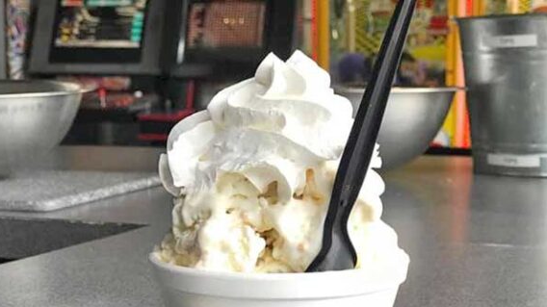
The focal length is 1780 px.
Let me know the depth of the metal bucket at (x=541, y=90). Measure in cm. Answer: 197.1cm
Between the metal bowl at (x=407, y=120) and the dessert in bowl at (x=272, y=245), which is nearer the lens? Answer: the dessert in bowl
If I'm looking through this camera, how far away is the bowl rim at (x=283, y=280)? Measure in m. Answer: 0.822m
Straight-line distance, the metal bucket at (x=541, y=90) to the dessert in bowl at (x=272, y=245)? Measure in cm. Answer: 116.6cm
